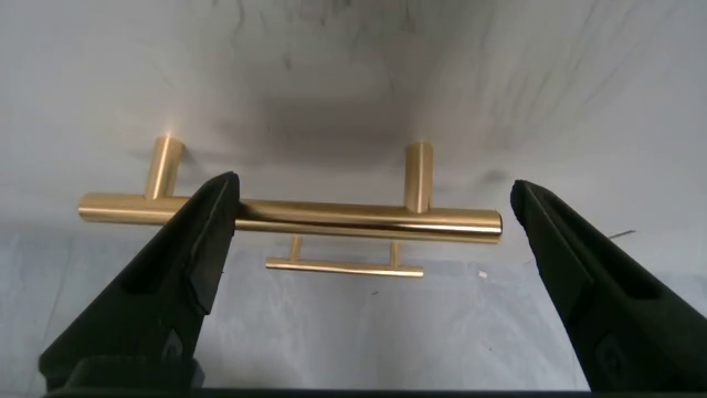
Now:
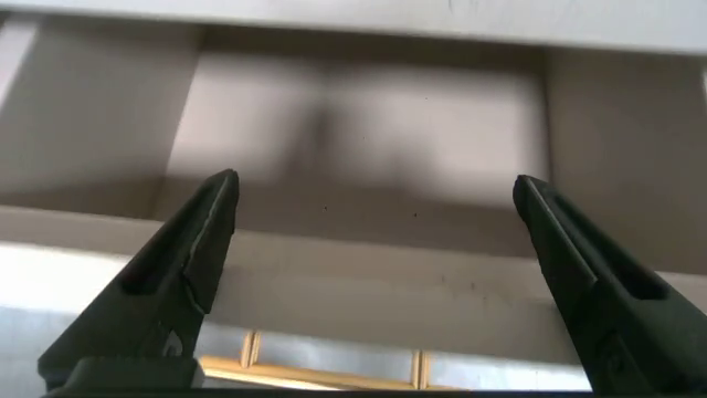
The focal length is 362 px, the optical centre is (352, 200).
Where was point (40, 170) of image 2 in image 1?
out of view
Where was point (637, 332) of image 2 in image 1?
on the gripper
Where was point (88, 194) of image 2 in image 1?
out of view
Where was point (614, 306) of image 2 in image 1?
on the gripper
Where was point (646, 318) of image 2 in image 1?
on the gripper
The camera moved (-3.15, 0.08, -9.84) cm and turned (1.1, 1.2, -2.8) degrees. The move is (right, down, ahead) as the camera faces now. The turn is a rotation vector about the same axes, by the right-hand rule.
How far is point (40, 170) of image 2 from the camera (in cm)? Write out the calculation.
Same point in image 1: out of view, so can't triangulate
Estimated depth: about 21.6 cm
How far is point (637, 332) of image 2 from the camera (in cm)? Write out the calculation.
Same point in image 1: it moves with the camera, so can't triangulate
Estimated depth: about 7.5 cm
